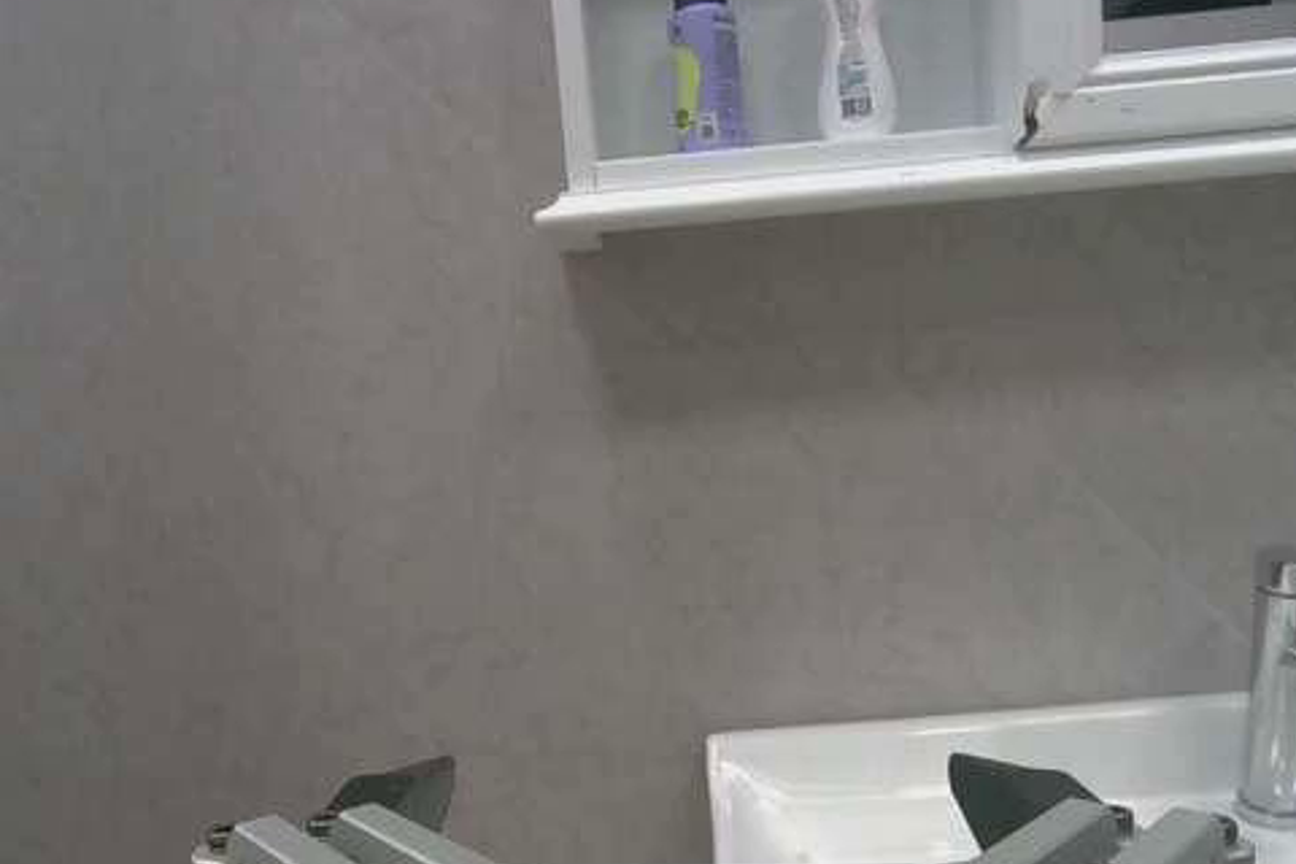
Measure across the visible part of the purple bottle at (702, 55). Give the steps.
Physical span ≈ 4.1 cm
Edge pixels: (672, 58), (737, 52)
Span in the image = √((737 - 672)² + (58 - 52)²) = 65 px
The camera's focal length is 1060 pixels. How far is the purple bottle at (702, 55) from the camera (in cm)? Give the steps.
Distance = focal length × physical span / span in the image = 1060 × 4.1 / 65 = 66.9 cm
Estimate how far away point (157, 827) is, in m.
0.843
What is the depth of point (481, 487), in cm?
78.9
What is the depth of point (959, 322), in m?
0.756
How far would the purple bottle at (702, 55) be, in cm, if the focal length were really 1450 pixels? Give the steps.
Distance = focal length × physical span / span in the image = 1450 × 4.1 / 65 = 91.5 cm
